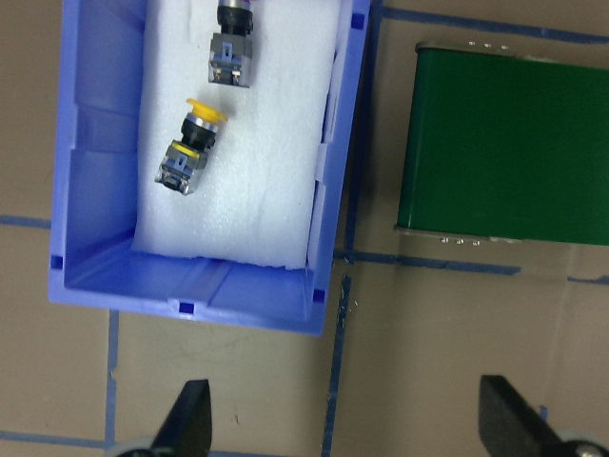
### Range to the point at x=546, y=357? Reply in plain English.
The depth of the point at x=546, y=357 is 48.6 cm.

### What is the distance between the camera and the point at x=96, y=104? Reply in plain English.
The point at x=96, y=104 appears at a camera distance of 33.2 cm.

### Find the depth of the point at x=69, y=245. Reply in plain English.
The point at x=69, y=245 is at a depth of 32.0 cm.

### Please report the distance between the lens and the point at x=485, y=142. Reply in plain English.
From the viewpoint of this photo, the point at x=485, y=142 is 37.6 cm away.

